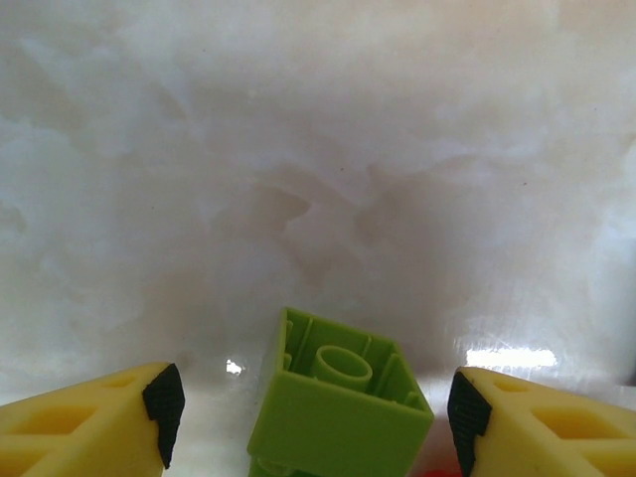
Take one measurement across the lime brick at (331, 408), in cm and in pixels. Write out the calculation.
True size ≈ 3.1 cm
Endpoints: (267, 391), (426, 433)
Size in pixels = √((426 − 267)² + (433 − 391)²) = 164 px
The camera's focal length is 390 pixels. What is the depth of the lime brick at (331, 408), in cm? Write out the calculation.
Distance = focal length × true size / size in pixels = 390 × 3.1 / 164 = 7.4 cm
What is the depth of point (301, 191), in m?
0.094
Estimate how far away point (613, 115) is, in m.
0.093
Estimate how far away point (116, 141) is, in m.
0.091
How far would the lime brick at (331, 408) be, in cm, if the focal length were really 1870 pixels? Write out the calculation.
Distance = focal length × true size / size in pixels = 1870 × 3.1 / 164 = 35.3 cm
